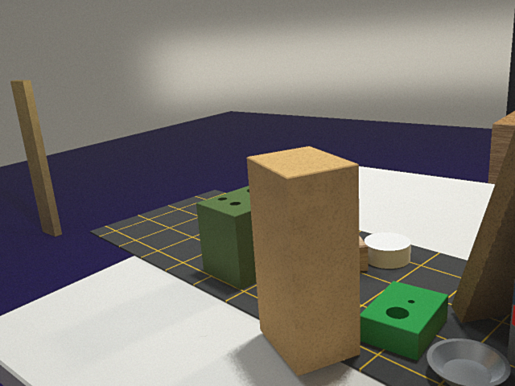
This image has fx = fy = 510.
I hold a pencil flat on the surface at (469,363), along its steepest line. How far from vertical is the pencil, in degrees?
88

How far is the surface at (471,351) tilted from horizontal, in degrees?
51

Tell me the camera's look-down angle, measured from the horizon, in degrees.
18

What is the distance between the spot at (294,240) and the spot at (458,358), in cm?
15.7

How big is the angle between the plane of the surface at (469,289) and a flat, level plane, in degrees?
89

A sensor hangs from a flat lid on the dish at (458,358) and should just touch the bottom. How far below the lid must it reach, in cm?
1.0

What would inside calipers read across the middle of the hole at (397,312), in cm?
1.8

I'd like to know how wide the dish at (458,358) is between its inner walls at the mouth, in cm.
4.8

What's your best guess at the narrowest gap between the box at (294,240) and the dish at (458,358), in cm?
4.9

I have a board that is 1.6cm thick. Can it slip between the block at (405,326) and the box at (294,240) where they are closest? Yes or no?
no

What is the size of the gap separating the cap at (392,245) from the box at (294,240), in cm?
10.9

